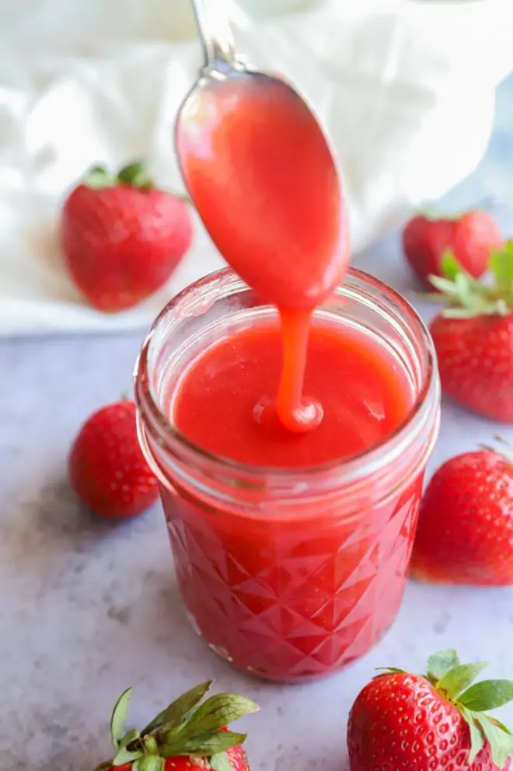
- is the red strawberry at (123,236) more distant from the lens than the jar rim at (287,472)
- Yep.
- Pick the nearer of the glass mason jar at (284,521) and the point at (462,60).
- The glass mason jar at (284,521).
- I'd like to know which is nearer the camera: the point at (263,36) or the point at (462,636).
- The point at (462,636).
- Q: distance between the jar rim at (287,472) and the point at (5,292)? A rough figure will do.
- 18 centimetres.
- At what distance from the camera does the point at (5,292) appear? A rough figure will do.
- 47 centimetres.
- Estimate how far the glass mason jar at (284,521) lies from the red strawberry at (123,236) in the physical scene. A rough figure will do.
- 16 centimetres.
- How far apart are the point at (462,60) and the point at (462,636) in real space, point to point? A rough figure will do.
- 20 centimetres.
